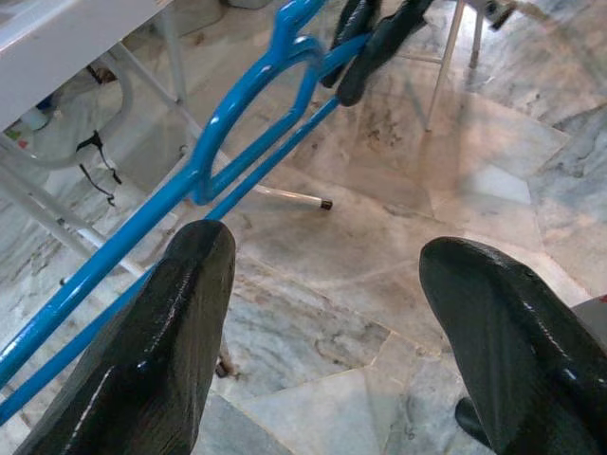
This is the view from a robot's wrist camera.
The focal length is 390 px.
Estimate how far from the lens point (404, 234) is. Estimated at 39.0 inches.
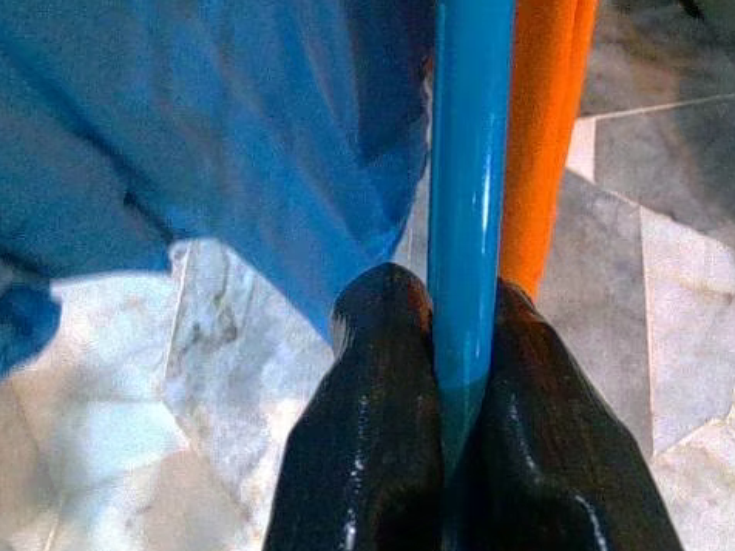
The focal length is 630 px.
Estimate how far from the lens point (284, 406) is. Estimated at 32.0 inches.
